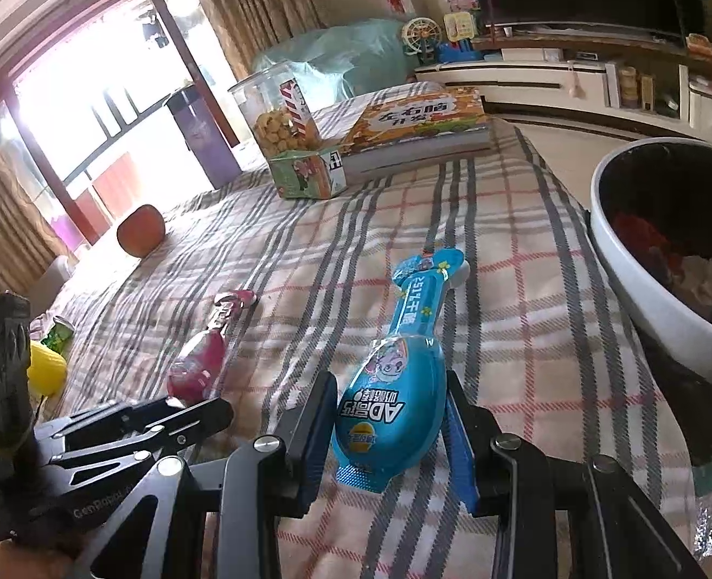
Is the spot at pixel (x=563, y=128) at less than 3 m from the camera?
yes
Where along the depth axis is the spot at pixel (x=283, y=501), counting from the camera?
0.066 m
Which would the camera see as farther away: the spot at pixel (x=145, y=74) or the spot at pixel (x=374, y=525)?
the spot at pixel (x=145, y=74)
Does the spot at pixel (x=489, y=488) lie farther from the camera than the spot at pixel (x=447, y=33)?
no
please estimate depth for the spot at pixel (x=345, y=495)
0.121 m
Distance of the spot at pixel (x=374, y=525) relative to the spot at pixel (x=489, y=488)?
0.069 m
